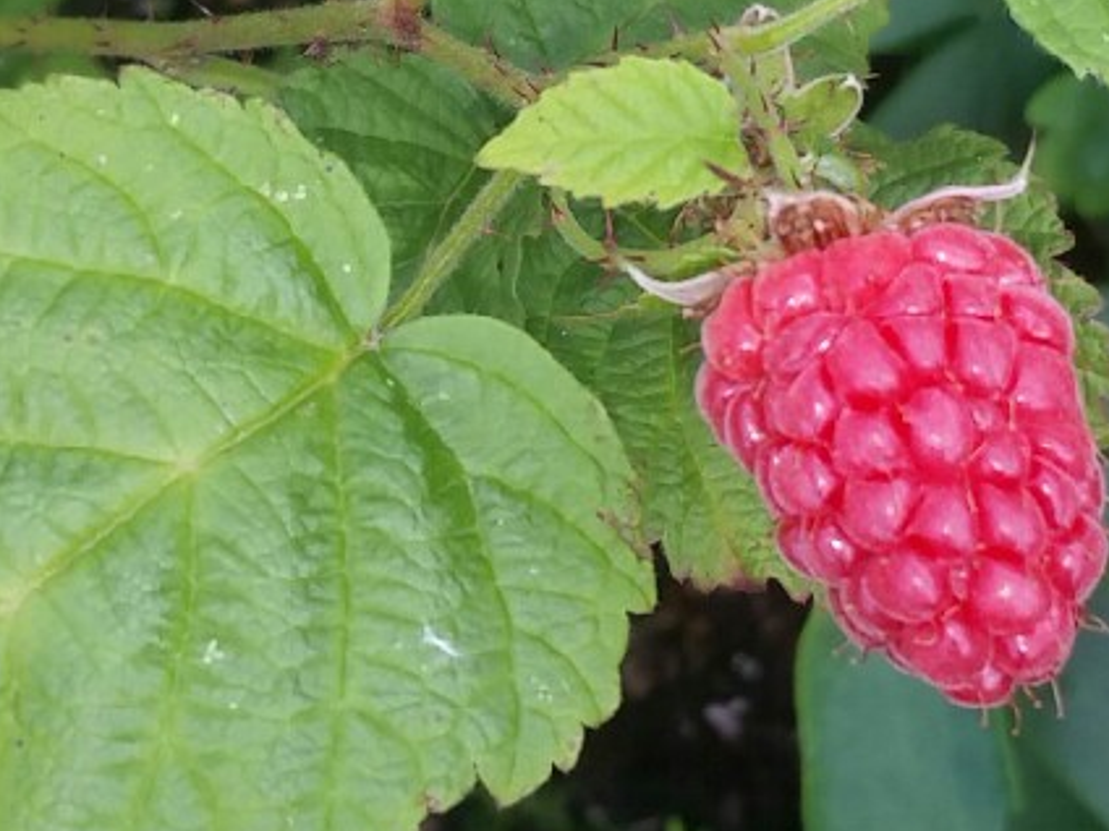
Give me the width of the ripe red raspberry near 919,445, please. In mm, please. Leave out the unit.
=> 21
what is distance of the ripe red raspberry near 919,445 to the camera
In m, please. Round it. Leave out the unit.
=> 0.21
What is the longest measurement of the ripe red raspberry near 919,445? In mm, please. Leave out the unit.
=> 31
